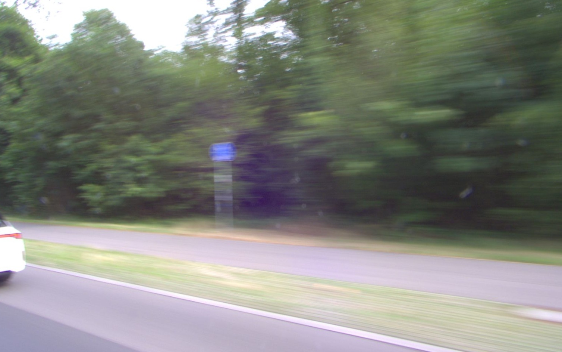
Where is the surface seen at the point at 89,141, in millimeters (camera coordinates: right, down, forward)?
(-9397, -1613, 17662)

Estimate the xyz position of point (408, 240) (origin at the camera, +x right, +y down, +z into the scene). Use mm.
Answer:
(3743, 1818, 10865)

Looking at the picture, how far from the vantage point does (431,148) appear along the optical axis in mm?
11369

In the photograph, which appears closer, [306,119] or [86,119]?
[306,119]

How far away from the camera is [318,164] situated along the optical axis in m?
12.5

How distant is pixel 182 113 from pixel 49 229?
771cm

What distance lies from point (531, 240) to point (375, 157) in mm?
4610

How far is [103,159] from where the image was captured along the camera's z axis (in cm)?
1791

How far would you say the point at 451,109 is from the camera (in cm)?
1014

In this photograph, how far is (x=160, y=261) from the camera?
799cm

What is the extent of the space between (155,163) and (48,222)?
6.48 meters

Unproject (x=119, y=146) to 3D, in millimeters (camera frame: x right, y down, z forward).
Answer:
(-7553, -1317, 16937)

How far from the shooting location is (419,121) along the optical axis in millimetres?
9746

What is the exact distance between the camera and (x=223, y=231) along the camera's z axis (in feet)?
43.3

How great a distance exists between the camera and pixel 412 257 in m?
8.42

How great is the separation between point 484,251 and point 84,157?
1719cm

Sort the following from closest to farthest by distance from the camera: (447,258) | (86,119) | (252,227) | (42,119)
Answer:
(447,258)
(252,227)
(42,119)
(86,119)

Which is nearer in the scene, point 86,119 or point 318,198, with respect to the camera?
point 318,198

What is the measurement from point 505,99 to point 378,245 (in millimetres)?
4621

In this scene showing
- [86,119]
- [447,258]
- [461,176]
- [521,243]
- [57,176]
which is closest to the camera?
[447,258]

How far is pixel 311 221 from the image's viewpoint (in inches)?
512

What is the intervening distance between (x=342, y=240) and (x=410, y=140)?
11.3 feet

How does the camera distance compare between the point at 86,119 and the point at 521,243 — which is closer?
the point at 521,243
